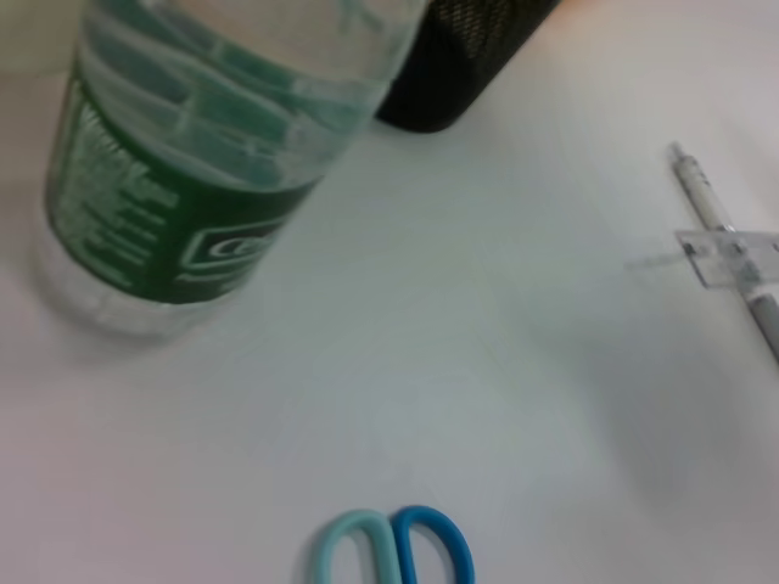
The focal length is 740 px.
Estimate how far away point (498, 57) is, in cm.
29.0
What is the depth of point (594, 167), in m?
0.37
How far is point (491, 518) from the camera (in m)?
0.24
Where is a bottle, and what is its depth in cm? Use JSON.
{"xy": [181, 158], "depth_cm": 14.3}
